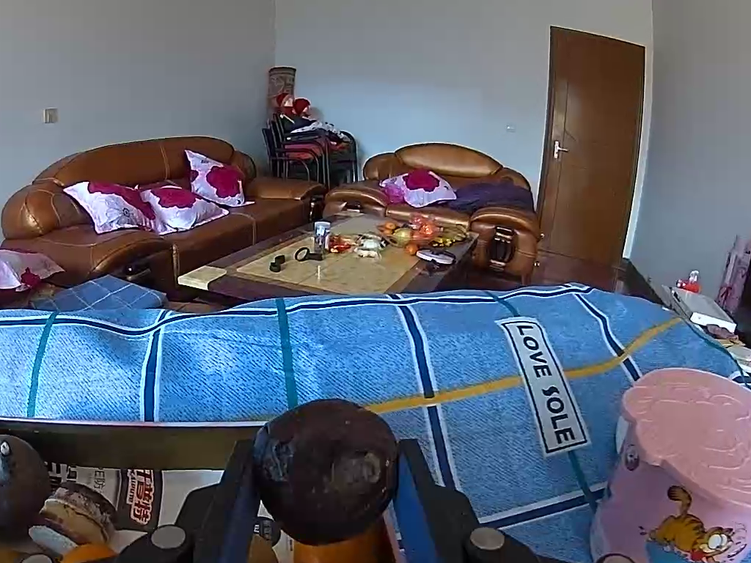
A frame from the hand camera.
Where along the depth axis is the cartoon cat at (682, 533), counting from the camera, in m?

Approximately 0.121 metres.

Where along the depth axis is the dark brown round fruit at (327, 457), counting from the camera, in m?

Approximately 0.105 metres.

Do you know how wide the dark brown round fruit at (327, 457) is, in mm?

Approximately 36 millimetres.

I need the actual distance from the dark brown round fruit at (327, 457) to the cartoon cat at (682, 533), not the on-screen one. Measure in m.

Approximately 0.149 metres.

